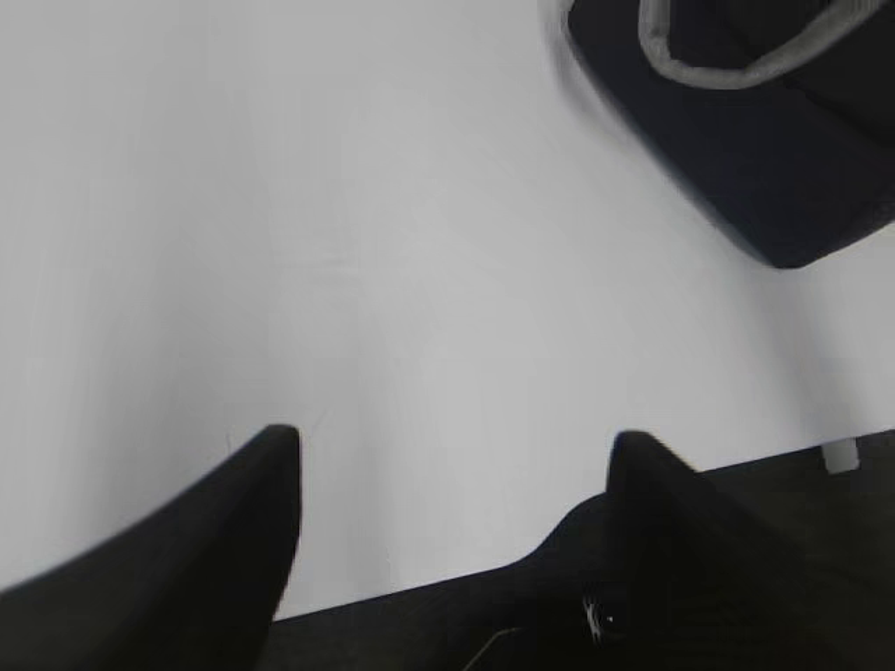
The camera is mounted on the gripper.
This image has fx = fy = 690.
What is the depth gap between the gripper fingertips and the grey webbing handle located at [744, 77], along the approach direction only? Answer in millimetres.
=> 277 mm
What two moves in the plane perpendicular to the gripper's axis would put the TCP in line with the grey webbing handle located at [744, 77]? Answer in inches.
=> 5.9 in to the right; 2.3 in up
